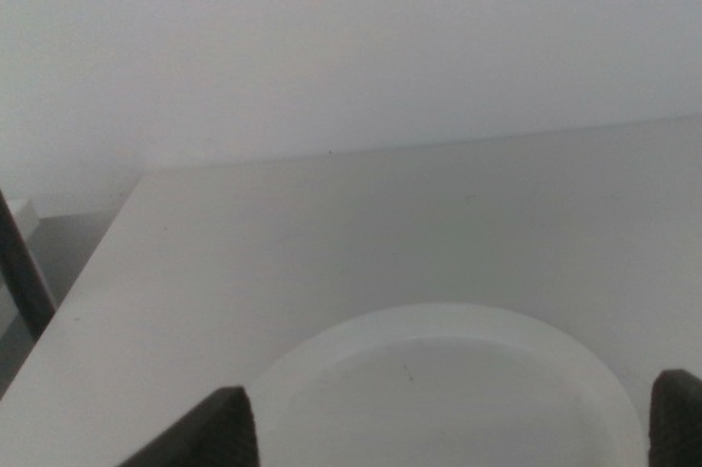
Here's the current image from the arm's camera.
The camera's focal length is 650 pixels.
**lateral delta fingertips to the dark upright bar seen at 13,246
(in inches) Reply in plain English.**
Relative to the jaws, the side-to-side position of the dark upright bar seen at 13,246 is 10.4 inches to the left.

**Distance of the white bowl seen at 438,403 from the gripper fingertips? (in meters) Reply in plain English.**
The white bowl seen at 438,403 lies roughly 0.209 meters from the fingertips.

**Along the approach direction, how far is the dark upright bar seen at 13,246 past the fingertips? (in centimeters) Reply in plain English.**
The approach-axis offset between the TCP and the dark upright bar seen at 13,246 is 27.8 centimeters.

